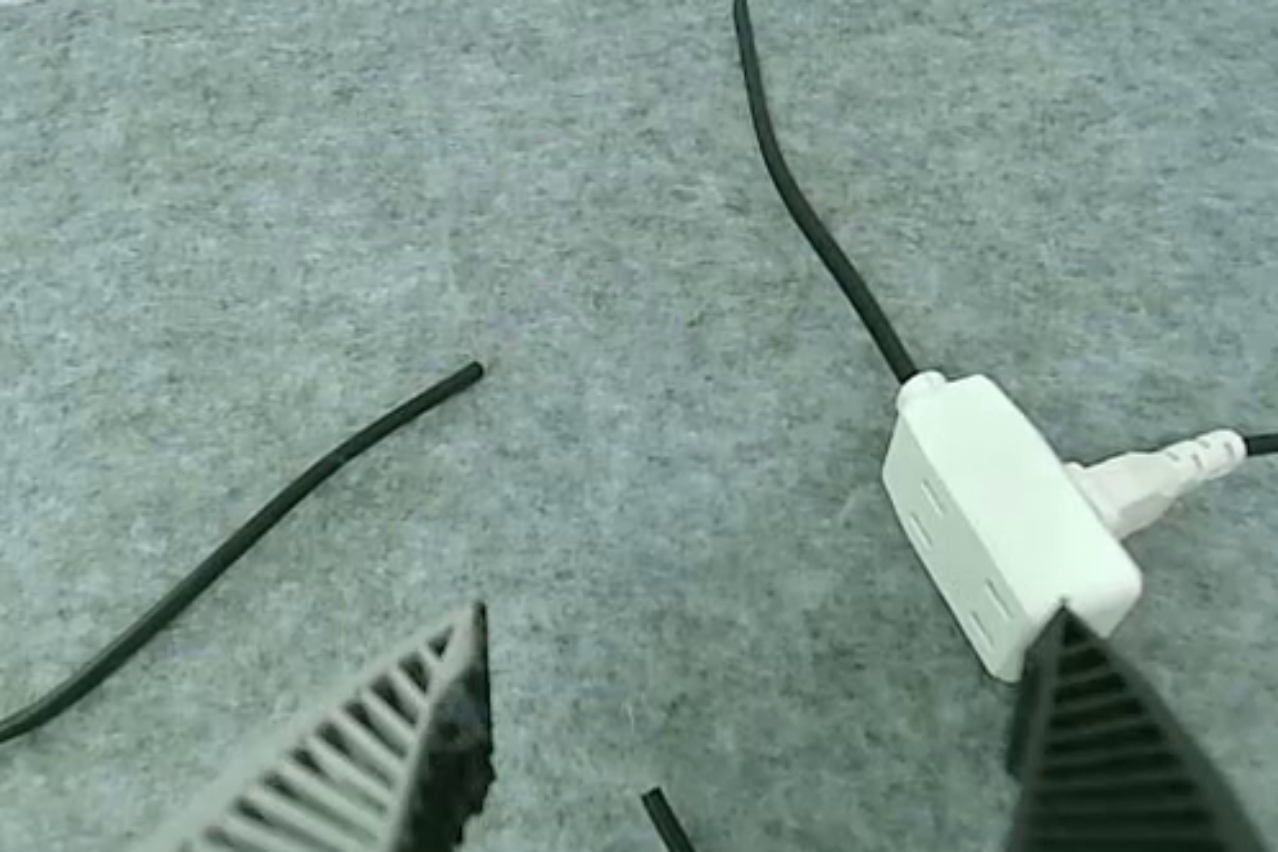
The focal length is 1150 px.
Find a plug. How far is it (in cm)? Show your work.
Position in the image: (1014, 545)
Opposite edges: (921, 561), (1067, 470)
Size in the image = sqrt((1067 - 921)^2 + (561 - 470)^2) = 172 px
Actual size: about 3.1 cm
Distance from the camera = focal length * actual size / size in the image = 1150 * 3.1 / 172 = 20.7 cm
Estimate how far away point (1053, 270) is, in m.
0.253
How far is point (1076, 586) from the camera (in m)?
0.186
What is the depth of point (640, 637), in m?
0.217
